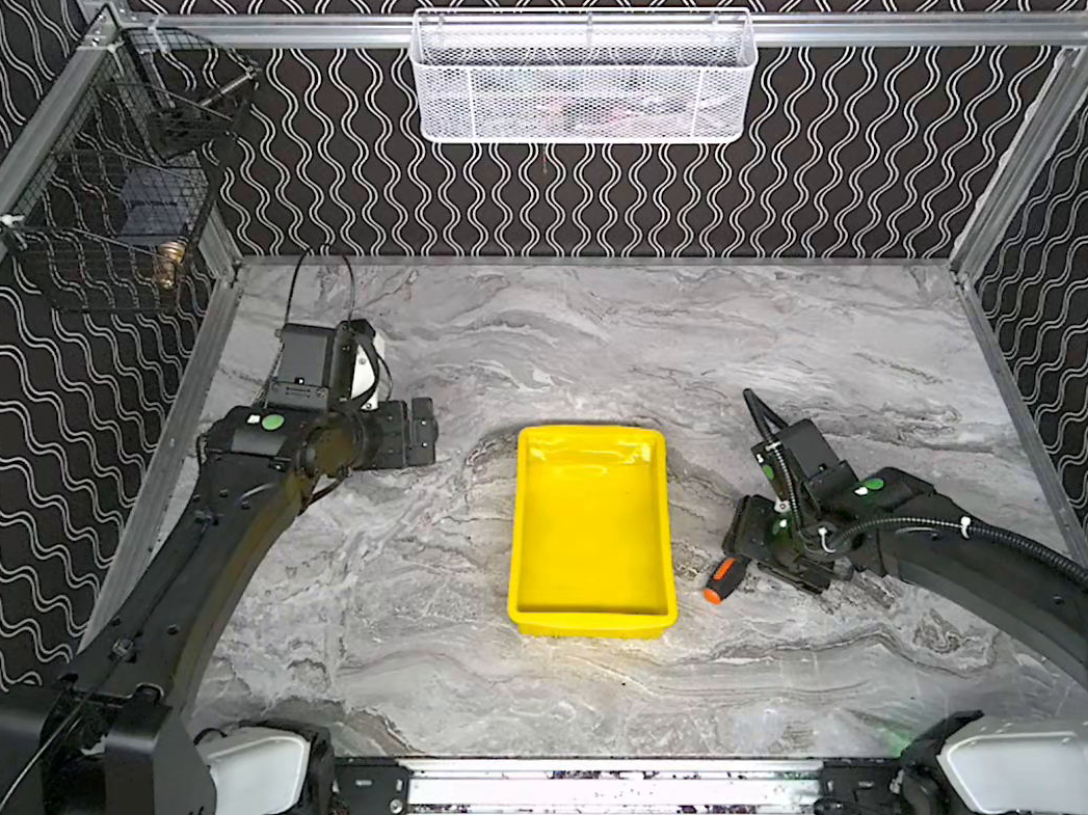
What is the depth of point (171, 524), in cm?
95.1
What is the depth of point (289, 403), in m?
0.631
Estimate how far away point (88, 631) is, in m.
0.918
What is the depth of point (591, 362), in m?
1.109
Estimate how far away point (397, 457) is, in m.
0.737
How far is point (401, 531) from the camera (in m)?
0.944
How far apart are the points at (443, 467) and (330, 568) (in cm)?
18.1
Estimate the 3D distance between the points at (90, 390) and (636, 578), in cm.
68.1
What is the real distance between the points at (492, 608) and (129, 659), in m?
0.503
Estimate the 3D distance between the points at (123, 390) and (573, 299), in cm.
62.1
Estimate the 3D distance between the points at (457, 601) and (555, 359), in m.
0.368
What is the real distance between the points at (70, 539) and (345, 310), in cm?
45.9
